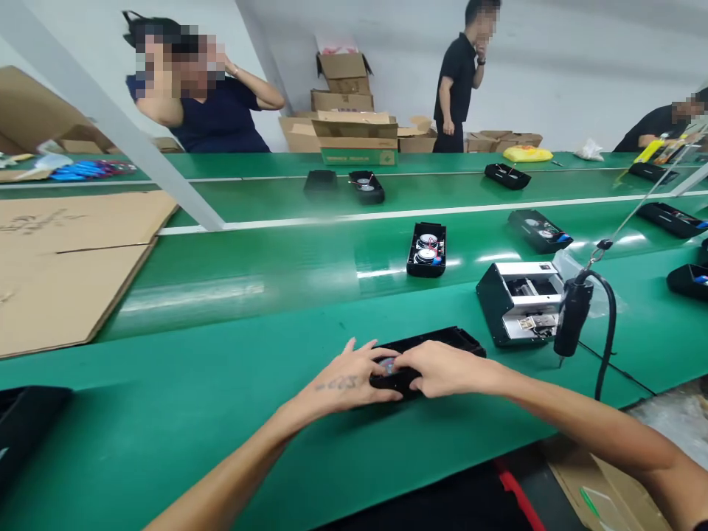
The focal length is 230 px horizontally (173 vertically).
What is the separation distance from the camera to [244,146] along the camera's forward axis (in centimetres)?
153.5

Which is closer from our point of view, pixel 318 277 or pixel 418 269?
pixel 418 269

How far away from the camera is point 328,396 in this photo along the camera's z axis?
297 millimetres

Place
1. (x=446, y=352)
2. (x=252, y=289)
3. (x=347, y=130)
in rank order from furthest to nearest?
(x=347, y=130)
(x=252, y=289)
(x=446, y=352)

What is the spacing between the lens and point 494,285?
403 millimetres

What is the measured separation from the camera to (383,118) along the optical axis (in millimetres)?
1150

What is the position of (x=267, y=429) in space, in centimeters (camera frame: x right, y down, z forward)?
(-8.8, 23.6, 29.3)

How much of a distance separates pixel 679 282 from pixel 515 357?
1.801 ft

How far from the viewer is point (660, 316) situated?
0.358 meters

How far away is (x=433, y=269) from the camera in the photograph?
21.56 inches

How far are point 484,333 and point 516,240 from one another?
53.9cm

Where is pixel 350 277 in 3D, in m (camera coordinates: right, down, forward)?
(-0.005, 0.040, 0.630)

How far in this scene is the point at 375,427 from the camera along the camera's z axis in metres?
0.367

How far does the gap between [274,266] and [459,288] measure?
1.592 feet

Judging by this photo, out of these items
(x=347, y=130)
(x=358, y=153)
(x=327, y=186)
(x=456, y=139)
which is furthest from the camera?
(x=456, y=139)

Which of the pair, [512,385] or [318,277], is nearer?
[512,385]

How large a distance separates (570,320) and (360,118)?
4.326 feet

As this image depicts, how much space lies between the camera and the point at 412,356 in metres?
0.298

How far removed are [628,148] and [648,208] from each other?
173.8 centimetres

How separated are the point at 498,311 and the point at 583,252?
1.937 feet

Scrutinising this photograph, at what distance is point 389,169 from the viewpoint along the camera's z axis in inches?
45.45

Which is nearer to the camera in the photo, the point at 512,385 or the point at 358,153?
the point at 512,385

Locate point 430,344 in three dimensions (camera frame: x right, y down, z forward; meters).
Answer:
(0.103, 0.147, 0.307)
